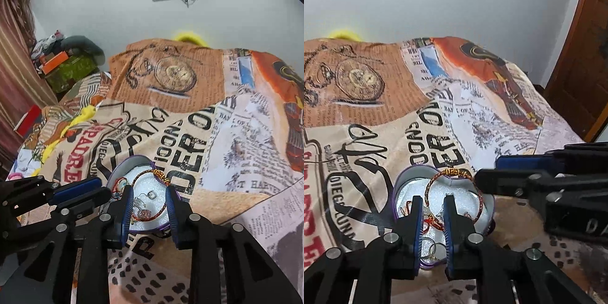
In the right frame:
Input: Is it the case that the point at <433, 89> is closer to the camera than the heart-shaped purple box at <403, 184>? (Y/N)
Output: N
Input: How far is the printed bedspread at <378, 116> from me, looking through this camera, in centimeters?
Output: 37.3
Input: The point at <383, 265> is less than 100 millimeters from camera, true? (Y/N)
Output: Y
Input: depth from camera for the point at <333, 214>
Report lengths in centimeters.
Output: 15.4
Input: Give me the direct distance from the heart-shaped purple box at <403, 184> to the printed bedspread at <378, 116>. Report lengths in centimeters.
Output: 24.6
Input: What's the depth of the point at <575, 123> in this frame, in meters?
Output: 1.655
